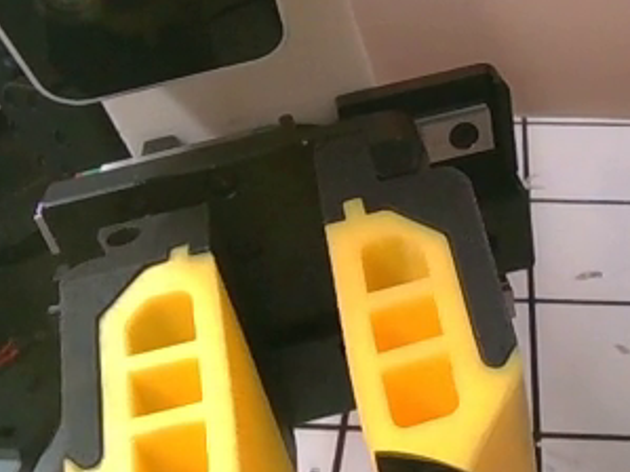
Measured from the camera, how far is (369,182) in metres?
0.147

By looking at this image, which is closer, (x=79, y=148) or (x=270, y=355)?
(x=270, y=355)

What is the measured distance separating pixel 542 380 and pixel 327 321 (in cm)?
29.2

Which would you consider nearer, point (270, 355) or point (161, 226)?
point (161, 226)

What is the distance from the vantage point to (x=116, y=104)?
0.556ft

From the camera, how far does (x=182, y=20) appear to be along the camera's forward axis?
0.129 meters

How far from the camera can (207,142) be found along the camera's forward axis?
170 mm

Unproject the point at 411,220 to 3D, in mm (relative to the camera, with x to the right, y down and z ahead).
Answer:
(16, -3, 138)

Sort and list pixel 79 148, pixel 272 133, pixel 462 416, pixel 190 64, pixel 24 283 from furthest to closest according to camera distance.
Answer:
pixel 24 283 → pixel 79 148 → pixel 272 133 → pixel 190 64 → pixel 462 416

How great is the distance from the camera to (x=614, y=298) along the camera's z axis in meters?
0.479

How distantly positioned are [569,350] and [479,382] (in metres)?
0.356

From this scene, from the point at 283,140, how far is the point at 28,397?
13.61 inches

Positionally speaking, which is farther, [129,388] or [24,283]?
[24,283]

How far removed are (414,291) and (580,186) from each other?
1.551ft

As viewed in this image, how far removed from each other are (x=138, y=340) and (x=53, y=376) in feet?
1.169

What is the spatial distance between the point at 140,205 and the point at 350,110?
0.148ft

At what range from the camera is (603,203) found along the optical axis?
55.1 centimetres

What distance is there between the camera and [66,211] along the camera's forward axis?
16.4 centimetres

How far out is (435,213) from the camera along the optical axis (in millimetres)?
139

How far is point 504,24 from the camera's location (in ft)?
2.213

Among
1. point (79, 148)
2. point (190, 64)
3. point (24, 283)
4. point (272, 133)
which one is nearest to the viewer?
point (190, 64)

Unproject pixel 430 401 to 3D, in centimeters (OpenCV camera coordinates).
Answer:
(1.7, 2.5, 12.3)

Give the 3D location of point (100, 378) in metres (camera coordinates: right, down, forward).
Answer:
(-0.032, 0.022, 0.130)
